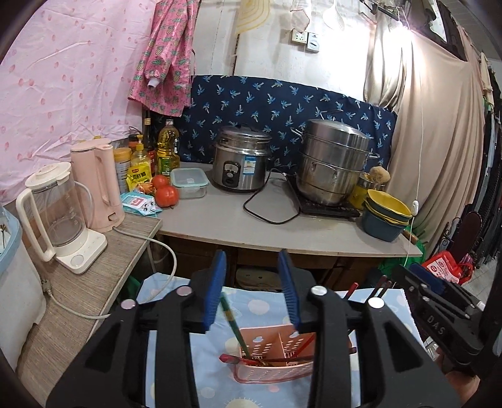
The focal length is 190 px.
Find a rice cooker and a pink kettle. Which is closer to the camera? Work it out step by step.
Rice cooker: at (239, 163), depth ≈ 75.2 cm
Pink kettle: at (97, 185), depth ≈ 37.2 cm
Depths: 37.2 < 75.2
Closer to the camera: pink kettle
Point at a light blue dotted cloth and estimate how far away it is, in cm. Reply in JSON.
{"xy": [260, 307], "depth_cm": 39.7}
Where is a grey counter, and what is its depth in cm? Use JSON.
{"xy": [282, 232], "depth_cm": 62.7}
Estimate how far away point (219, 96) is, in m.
0.883
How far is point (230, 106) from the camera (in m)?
0.908
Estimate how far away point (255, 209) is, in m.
0.731
